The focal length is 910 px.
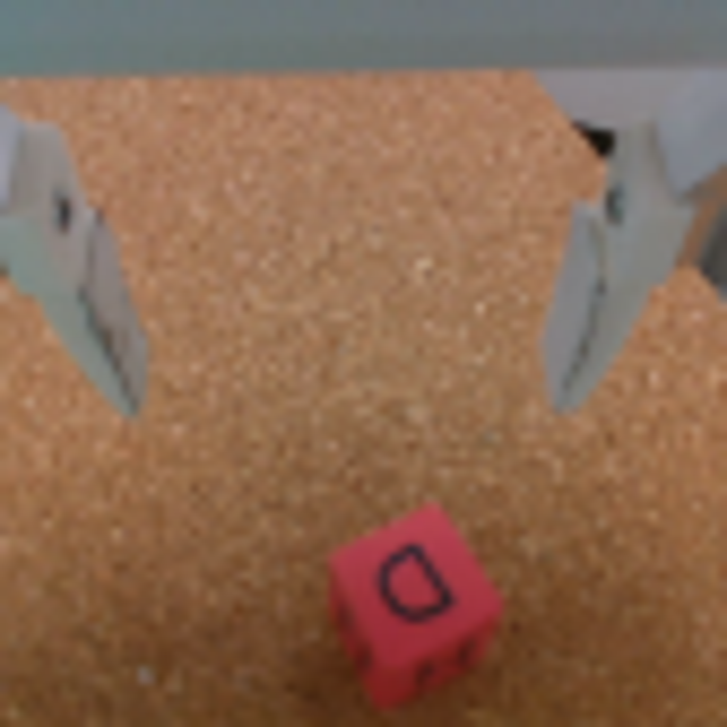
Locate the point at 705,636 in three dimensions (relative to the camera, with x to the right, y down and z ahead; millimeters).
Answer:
(97, 79, 267)

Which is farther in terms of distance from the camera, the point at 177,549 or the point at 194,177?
the point at 194,177

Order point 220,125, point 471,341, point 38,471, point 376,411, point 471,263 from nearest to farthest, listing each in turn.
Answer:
point 38,471 → point 376,411 → point 471,341 → point 471,263 → point 220,125

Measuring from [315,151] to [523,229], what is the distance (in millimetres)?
93

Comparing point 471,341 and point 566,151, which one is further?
point 566,151

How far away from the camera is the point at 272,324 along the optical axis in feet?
1.071

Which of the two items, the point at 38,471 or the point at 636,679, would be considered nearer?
the point at 636,679

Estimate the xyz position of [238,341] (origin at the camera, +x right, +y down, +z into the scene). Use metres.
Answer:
(-0.047, -0.008, 0.321)

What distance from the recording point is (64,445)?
29.2 cm

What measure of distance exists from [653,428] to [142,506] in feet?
0.556

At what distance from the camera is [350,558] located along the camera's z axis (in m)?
0.237

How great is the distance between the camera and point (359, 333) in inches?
12.87

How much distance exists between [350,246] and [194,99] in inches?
4.23

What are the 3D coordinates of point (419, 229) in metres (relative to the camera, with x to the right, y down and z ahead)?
(0.019, -0.054, 0.359)

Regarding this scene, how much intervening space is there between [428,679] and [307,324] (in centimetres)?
13.5

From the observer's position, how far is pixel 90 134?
38.0cm

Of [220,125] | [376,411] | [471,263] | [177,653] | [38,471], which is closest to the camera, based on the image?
[177,653]

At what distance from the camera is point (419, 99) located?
16.02 inches

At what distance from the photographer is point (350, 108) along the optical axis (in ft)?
1.313

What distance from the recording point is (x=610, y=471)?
0.298 metres

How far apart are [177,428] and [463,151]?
176 mm

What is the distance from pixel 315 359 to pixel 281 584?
84 mm

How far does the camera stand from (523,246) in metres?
0.357
